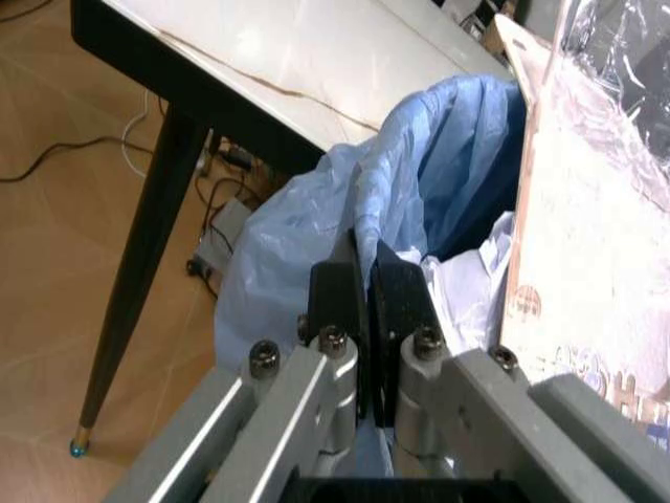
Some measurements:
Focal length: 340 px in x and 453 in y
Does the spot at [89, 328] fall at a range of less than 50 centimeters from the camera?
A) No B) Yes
A) No
